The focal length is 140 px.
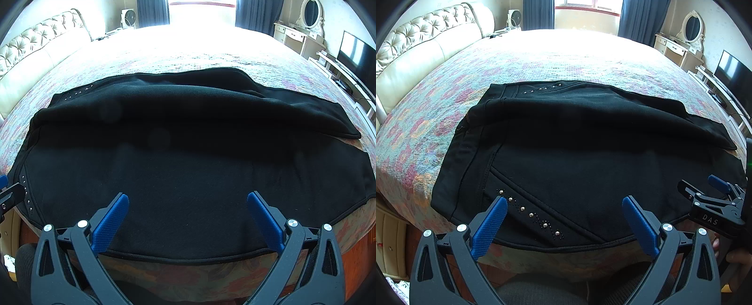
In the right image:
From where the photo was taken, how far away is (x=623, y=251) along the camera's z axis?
144mm

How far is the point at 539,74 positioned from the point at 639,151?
34.1cm

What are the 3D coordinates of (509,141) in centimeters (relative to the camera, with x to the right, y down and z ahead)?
(-8.4, -2.5, 20.9)

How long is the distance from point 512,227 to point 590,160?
135mm

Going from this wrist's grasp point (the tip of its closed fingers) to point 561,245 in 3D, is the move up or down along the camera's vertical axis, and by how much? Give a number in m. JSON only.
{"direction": "down", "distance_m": 0.066}

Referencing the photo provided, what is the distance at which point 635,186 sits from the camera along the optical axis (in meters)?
0.183

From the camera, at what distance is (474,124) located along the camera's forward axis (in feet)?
0.736

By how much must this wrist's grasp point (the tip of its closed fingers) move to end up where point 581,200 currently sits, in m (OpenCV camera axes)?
(0.020, 0.018, 0.041)

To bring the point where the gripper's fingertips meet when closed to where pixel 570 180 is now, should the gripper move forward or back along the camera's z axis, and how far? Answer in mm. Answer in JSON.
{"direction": "forward", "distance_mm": 54}

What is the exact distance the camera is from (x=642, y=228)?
0.077 m

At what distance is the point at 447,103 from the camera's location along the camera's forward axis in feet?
1.002

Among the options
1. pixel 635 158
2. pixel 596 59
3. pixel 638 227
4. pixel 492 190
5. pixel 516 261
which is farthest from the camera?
pixel 596 59

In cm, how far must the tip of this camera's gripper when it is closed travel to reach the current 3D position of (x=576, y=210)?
4.7

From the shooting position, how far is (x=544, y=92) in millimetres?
285

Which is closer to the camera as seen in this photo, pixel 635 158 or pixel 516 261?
pixel 516 261

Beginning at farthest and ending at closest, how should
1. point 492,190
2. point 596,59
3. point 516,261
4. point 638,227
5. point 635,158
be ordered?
1. point 596,59
2. point 635,158
3. point 492,190
4. point 516,261
5. point 638,227

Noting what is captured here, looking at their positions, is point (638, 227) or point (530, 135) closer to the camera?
point (638, 227)

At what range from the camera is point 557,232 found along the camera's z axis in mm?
151

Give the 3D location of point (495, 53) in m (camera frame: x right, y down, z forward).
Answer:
(-0.350, -0.526, 0.531)

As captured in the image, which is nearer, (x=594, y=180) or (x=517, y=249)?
(x=517, y=249)

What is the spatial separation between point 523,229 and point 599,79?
39.7 centimetres

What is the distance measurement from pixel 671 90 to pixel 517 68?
56.4cm

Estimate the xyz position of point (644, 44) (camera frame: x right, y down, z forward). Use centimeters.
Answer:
(90.6, -128.4, 107.9)

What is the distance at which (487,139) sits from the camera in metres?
0.209

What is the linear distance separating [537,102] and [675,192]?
0.268 m

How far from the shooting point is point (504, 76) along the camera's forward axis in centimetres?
37.2

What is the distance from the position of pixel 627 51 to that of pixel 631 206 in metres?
0.951
